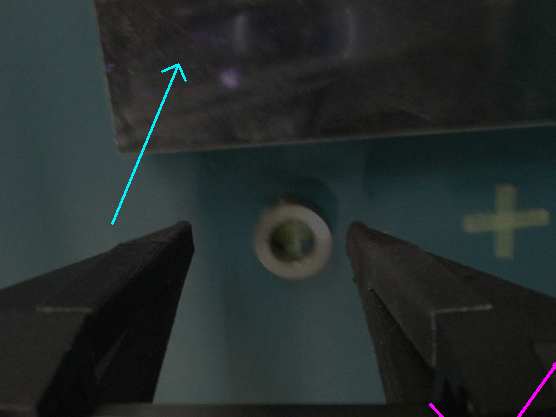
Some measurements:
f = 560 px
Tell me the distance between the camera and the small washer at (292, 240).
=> 19.1 cm.
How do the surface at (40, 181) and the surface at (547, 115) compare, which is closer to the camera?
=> The surface at (547, 115).
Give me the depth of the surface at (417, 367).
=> 12.0 cm.
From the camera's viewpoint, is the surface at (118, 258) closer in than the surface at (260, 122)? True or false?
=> True.
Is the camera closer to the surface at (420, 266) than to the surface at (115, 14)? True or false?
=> True.
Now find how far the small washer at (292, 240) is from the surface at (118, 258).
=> 8.4 cm.
